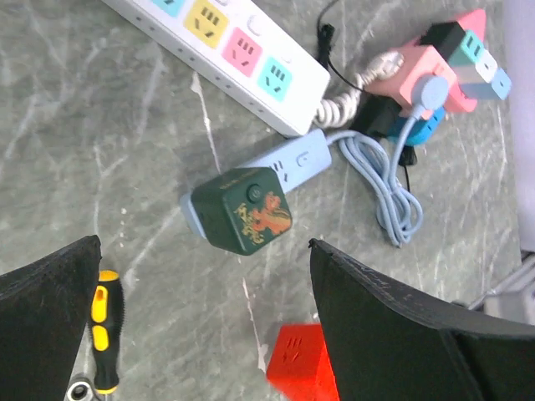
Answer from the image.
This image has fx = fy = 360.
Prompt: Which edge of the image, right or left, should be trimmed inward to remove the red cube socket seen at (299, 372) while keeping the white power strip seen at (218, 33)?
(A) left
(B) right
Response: B

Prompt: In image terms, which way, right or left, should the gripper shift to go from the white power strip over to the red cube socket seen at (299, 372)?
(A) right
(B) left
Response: A

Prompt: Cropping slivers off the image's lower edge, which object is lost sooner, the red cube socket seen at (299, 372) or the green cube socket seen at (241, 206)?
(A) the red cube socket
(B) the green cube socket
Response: A

